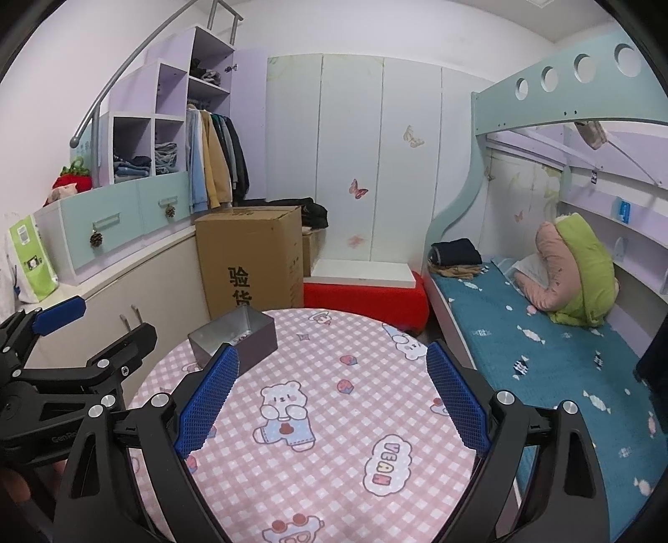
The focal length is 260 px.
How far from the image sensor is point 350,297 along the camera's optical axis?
153.9cm

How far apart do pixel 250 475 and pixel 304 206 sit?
135.5cm

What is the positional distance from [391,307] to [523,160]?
4.817 ft

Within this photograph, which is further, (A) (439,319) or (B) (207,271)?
(A) (439,319)

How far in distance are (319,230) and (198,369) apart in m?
1.44

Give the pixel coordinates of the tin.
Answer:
[234, 341]

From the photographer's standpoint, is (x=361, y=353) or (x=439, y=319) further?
(x=439, y=319)

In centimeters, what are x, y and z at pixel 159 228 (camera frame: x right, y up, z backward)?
(-76.8, 22.6, -96.5)

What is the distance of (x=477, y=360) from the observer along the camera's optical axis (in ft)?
2.75

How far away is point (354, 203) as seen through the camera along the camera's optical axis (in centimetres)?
167.1

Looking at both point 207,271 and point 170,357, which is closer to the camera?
point 170,357

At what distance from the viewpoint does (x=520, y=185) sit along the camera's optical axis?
140.8 centimetres

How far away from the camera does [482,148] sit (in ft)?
4.41

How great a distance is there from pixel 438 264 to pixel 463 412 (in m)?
1.56

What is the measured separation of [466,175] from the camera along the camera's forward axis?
1475 mm

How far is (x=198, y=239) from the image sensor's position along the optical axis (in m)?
1.09

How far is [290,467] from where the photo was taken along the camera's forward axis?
0.27m

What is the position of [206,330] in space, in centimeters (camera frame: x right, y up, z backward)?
(-23.3, -9.8, -44.2)
